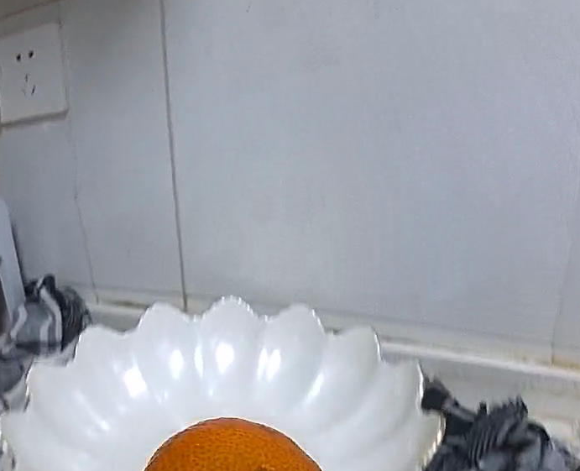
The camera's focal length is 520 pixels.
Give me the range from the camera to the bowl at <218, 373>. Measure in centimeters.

From the viewpoint of this photo, the bowl at <218, 373> is 41.4 cm away.

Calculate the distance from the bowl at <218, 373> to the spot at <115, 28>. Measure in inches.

A string stretched from the bowl at <218, 373> to the spot at <115, 28> would measure 12.5 in.

